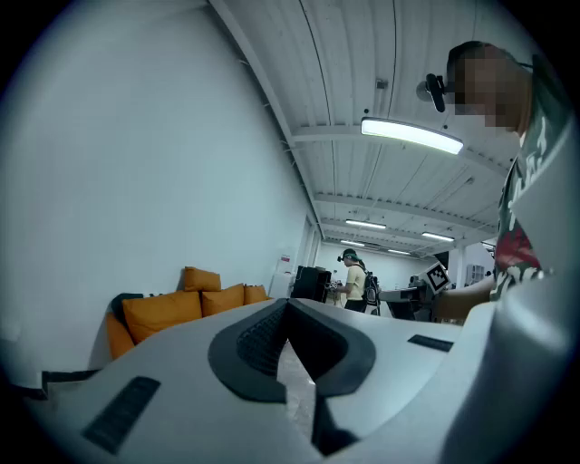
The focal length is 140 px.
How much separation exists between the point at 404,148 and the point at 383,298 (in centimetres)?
226.8

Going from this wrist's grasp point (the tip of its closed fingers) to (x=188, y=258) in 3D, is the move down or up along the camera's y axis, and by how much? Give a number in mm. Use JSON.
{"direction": "down", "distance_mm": 134}

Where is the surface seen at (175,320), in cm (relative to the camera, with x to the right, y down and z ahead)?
(-62.9, 49.1, 55.1)

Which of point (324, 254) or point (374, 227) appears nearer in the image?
point (374, 227)

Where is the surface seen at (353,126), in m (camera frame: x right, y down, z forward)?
(0.851, -1.386, 1.429)

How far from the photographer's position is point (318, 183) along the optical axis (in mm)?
3044

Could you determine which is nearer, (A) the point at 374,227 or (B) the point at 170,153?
(B) the point at 170,153

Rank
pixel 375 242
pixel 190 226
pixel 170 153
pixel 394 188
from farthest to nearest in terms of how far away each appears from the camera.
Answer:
pixel 375 242
pixel 394 188
pixel 190 226
pixel 170 153

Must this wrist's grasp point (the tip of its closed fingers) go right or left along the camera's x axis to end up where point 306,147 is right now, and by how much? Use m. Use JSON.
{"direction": "right", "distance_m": 0.293}

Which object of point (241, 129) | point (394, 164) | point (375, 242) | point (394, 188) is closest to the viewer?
point (241, 129)

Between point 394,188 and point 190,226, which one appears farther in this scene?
point 394,188

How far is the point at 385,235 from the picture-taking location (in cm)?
454.1

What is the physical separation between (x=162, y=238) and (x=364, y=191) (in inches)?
134.81

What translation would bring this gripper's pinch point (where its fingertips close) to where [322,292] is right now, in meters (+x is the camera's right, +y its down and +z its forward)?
(0.497, 0.856, 1.832)

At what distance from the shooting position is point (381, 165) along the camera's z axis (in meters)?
1.93

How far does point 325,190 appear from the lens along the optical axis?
128.43 inches

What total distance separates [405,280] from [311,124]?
645.8cm

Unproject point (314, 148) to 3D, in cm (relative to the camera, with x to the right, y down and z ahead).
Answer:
(41.8, -139.4, 204.0)

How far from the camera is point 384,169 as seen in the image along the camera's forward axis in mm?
1972

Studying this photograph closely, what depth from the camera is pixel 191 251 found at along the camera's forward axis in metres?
0.86

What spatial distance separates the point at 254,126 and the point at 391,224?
481.0 centimetres

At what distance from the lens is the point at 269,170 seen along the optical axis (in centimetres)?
169.1

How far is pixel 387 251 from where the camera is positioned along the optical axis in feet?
16.33

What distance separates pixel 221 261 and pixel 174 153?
3.016ft

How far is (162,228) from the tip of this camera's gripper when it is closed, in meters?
0.93

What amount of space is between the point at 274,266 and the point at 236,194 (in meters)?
1.41

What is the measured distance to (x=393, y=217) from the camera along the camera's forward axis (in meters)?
3.48
